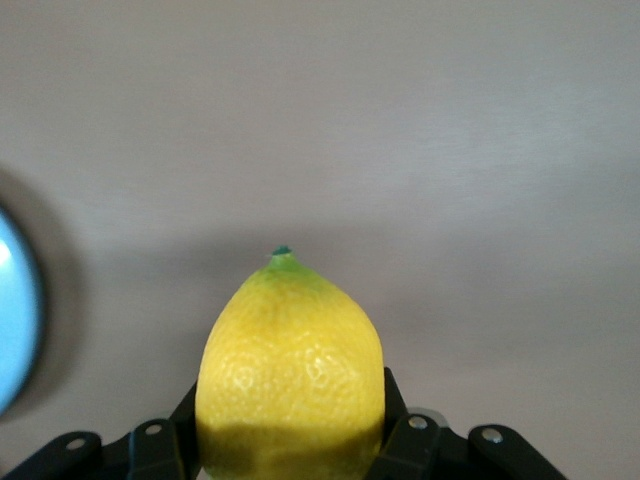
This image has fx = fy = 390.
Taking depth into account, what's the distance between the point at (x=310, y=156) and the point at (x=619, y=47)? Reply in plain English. Best guess: 0.189 metres.
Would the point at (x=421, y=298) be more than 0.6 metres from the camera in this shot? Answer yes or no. No
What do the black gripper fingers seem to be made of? Black plastic
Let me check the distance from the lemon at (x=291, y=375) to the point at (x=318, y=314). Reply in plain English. About 0.020 metres, straight-line.
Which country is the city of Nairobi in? Kenya
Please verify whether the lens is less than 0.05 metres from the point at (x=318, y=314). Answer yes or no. No
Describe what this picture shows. A yellow lemon with a greenish tip sits between black gripper fingers over a plain grey surface, with part of a rounded blue object at the left edge.
